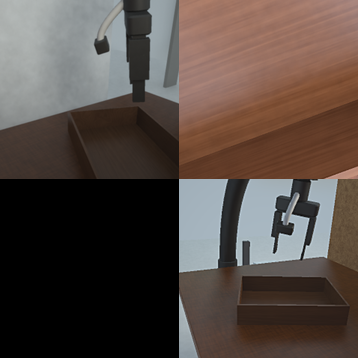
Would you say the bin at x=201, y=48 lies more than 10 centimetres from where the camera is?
Yes
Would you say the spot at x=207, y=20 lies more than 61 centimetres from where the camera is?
No
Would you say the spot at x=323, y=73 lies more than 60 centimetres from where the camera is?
No
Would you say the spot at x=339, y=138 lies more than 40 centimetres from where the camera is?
No
